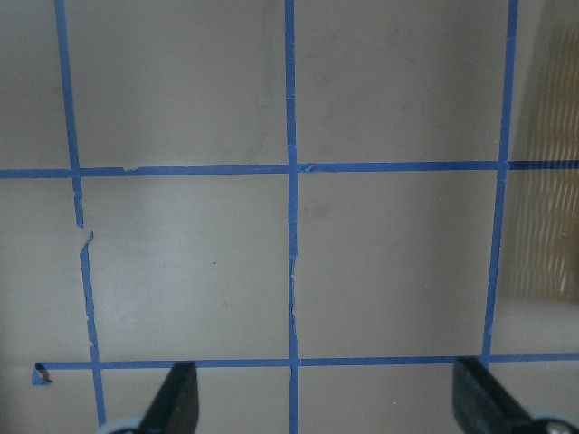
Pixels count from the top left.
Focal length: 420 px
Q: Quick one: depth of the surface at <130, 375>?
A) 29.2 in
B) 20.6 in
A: B
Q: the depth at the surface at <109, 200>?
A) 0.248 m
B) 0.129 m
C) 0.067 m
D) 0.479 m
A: D
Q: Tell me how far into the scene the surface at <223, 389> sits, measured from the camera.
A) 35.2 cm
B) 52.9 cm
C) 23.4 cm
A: B
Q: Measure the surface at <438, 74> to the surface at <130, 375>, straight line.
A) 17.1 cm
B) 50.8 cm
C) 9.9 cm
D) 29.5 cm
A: B
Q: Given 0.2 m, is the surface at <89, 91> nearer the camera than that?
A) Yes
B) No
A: B
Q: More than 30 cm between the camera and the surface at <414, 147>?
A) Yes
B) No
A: A
